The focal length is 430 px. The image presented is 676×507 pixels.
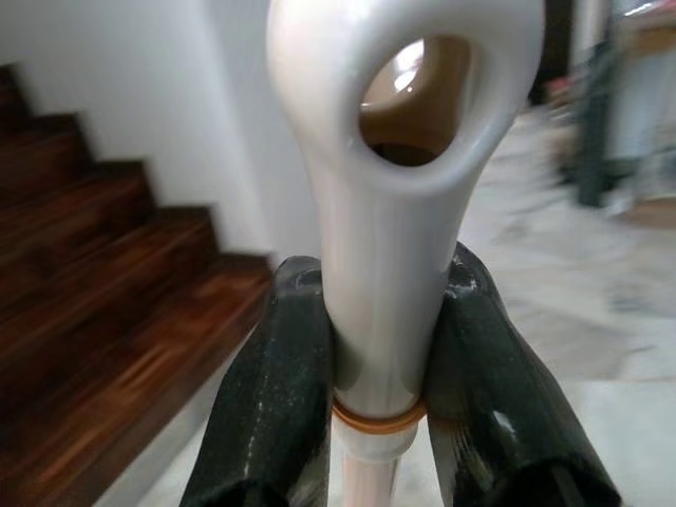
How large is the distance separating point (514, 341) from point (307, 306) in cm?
3.2

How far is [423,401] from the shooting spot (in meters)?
0.086

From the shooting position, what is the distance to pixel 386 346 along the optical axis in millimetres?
73

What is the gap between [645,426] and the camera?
2.924 ft

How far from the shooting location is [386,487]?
121 mm

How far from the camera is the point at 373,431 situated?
8.9cm

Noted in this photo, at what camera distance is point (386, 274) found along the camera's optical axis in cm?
6.3

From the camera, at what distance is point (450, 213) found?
0.060 metres

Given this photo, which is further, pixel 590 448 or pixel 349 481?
pixel 349 481

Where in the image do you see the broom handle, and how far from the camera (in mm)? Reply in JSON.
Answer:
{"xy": [397, 254], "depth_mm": 61}

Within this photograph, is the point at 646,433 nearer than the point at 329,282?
No

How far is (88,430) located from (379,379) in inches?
40.60

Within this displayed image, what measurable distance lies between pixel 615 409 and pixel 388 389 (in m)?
1.069

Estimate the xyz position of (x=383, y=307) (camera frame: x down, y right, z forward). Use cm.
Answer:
(0.9, 0.6, 6.7)

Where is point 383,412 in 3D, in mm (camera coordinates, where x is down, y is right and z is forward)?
(32, 8, 86)

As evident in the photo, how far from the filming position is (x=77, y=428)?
898 mm

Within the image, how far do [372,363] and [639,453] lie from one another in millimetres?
1050
